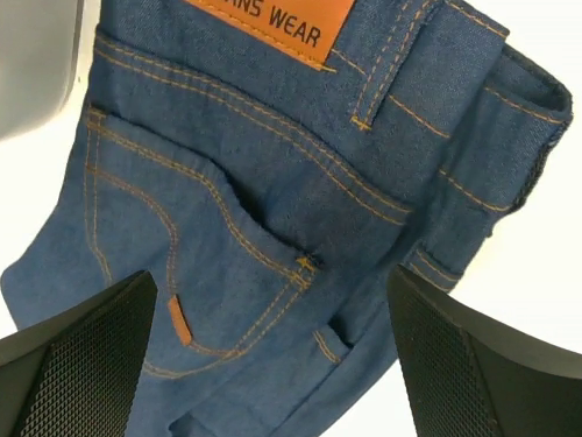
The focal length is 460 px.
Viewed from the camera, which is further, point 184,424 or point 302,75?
point 184,424

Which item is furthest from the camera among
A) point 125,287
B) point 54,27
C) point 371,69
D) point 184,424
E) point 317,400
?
point 184,424

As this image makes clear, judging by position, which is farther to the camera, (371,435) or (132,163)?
(371,435)

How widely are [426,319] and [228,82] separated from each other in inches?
5.52

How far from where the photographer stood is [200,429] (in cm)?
36.4

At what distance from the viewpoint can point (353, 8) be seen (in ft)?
0.55

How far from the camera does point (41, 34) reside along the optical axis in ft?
0.71

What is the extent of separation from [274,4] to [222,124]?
61mm

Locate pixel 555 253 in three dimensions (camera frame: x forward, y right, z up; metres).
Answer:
(0.193, 0.112, -0.015)

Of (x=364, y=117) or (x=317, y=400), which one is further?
(x=317, y=400)

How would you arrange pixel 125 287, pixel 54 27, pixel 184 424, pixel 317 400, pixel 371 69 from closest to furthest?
pixel 125 287, pixel 371 69, pixel 54 27, pixel 317 400, pixel 184 424

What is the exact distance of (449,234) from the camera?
0.621ft

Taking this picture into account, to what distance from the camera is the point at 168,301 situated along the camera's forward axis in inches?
10.36

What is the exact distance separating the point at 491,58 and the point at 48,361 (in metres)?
0.15

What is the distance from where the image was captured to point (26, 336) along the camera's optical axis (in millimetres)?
91

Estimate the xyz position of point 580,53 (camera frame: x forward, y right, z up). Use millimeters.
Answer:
(159, 101, 58)

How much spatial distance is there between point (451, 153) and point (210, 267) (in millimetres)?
132

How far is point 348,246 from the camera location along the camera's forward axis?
202mm

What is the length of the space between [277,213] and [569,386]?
161mm

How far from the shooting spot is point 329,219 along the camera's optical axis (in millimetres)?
199

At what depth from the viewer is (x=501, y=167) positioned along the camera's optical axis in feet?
0.54

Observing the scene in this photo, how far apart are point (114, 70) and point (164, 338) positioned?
0.493ft

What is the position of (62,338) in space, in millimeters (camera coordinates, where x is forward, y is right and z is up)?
(89, -45, -24)
